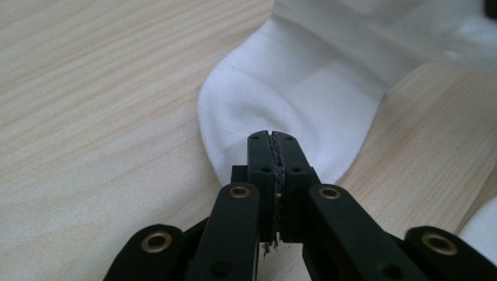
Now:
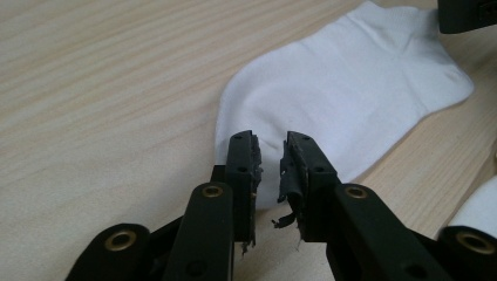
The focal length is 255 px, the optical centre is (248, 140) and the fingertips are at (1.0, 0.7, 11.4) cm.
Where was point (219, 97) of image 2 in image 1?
[196, 112]
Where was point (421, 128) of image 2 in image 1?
[414, 140]
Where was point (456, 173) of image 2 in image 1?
[456, 190]
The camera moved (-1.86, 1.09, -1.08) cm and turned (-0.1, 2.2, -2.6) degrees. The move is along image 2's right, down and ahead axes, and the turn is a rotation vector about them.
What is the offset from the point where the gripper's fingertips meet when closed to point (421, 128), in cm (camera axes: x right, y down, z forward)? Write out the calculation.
Match in image 1: (414, 140)
Lens distortion: small
Without the rotation = (414, 140) rotated by (0.1, -2.2, 2.6) degrees = (400, 147)
Parallax in x = 400 − 421 = -21 px
Pixels from centre = 400 − 248 = 152 px
Depth = (focal length × move right − pixels from centre × move ahead) / parallax = (255 × (-1.86) − 152 × (-1.08)) / (-21) = (-474.3 − (-164.16)) / (-21) = -310.14 / (-21) = 14.8 cm
Right of the camera = (x − centre x) × depth / focal length = (421 − 248) × 14.8 / 255 = 10.0 cm
Down from the camera = (y − centre y) × depth / focal length = (128 − 140) × 14.8 / 255 = -0.7 cm
From the fingertips = (right, down, depth) − fingertips = (10.0, -0.7, 14.8) − (1.0, 0.7, 11.4) = (9.0, -1.4, 3.4) cm
Between the fingers? no
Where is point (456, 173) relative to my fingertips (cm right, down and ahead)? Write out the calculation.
Match in image 1: (456, 190)
Lens distortion: small
Without the rotation = (456, 190) rotated by (0.1, -2.2, 2.6) degrees = (438, 197)
Parallax in y = 197 − 173 = 24 px
Pixels from centre = 197 − 140 = 57 px
Depth = (focal length × move down − pixels from centre × move ahead) / parallax = (255 × 1.09 − 57 × (-1.08)) / 24 = (277.95 − (-61.56)) / 24 = 339.51 / 24 = 14.1 cm
Right of the camera = (x − centre x) × depth / focal length = (456 − 248) × 14.1 / 255 = 11.5 cm
Down from the camera = (y − centre y) × depth / focal length = (173 − 140) × 14.1 / 255 = 1.8 cm
From the fingertips = (right, down, depth) − fingertips = (11.5, 1.8, 14.1) − (1.0, 0.7, 11.4) = (10.5, 1.1, 2.7) cm
Between the fingers? no
